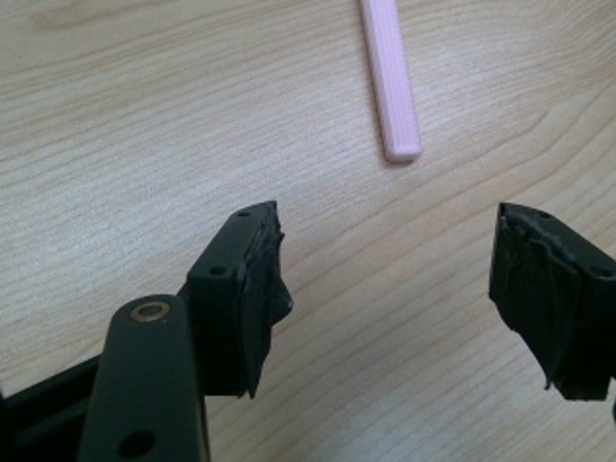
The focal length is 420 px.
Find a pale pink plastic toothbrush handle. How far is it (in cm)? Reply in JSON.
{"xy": [381, 18], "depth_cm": 14.5}
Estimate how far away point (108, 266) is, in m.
0.12
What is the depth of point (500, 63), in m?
0.16
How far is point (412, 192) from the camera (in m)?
0.14
